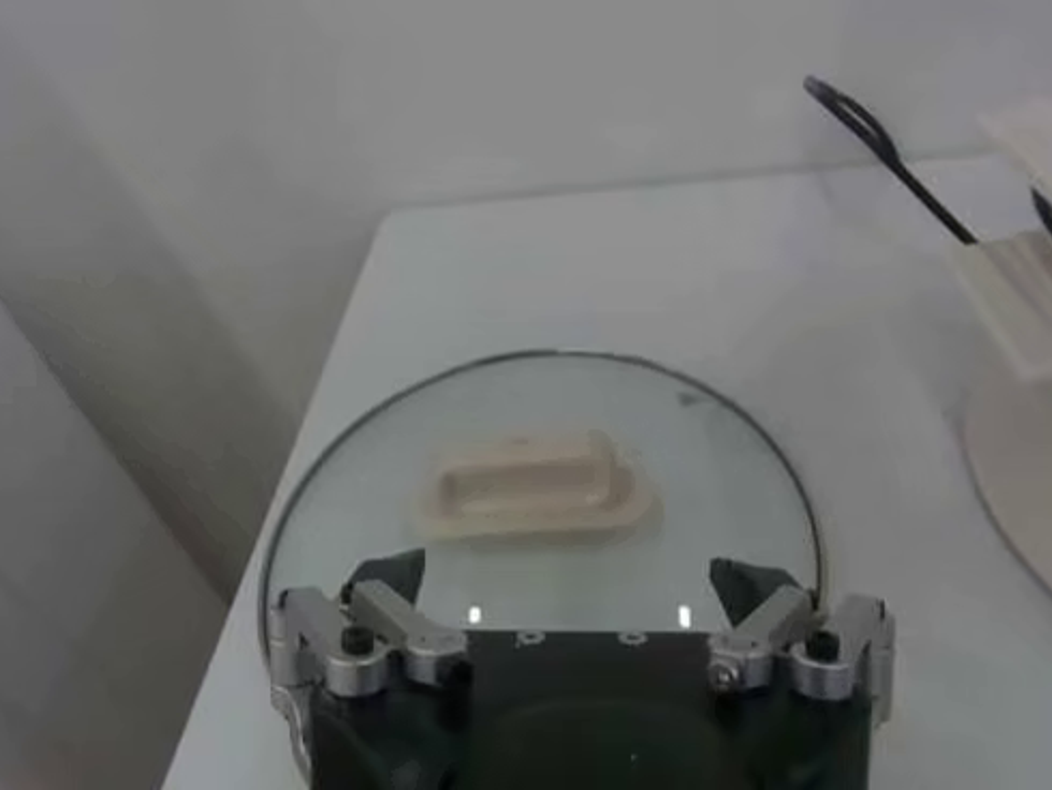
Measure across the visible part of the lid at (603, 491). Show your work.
Physical size: about 27.0 cm
Endpoints: (297, 491), (801, 491)
Apparent size = 801 - 297 = 504 px
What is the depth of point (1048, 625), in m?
0.290
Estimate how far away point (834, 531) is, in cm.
33.8
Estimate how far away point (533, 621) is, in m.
0.324
